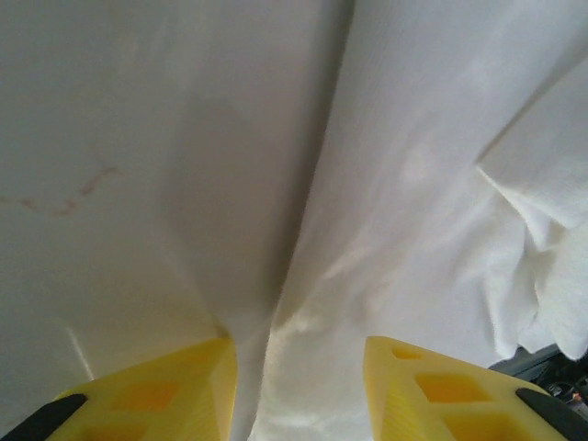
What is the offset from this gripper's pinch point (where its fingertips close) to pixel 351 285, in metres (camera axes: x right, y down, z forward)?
(0.014, -0.017, 0.007)

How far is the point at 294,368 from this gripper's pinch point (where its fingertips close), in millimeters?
20

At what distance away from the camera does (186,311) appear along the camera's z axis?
79mm

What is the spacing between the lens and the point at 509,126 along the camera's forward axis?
9.8cm

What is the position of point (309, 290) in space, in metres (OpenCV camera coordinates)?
(0.004, 0.018, 0.094)

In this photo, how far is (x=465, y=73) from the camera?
0.262 ft

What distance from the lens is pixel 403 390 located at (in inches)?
2.52

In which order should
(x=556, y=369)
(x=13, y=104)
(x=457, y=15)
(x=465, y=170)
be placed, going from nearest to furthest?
(x=13, y=104)
(x=457, y=15)
(x=465, y=170)
(x=556, y=369)

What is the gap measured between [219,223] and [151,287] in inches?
0.73

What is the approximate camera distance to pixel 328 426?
0.464 feet

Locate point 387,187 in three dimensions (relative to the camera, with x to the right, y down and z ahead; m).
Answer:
(0.023, -0.008, 0.088)

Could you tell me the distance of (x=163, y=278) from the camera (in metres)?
0.072

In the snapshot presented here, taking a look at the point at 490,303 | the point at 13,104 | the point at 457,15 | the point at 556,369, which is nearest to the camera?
the point at 13,104

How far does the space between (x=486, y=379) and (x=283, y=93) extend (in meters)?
0.065

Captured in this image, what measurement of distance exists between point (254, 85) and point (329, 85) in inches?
0.58

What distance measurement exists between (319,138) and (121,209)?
3.8 centimetres

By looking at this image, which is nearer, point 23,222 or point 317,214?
point 23,222

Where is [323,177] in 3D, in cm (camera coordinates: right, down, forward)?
(0.6, -0.9, 7.7)

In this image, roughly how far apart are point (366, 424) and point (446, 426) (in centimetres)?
12.0

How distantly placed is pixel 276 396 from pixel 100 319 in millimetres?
66

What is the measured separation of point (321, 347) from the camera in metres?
0.110

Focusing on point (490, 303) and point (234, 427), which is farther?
point (490, 303)

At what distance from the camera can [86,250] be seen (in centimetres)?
6.1

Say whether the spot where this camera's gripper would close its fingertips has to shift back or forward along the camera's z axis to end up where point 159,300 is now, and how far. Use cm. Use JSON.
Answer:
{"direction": "back", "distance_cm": 1.9}

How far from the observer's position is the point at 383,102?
7.4 cm

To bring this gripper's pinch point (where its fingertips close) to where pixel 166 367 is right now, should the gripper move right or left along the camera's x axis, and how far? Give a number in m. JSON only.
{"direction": "left", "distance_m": 0.028}

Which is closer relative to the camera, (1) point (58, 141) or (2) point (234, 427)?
(1) point (58, 141)
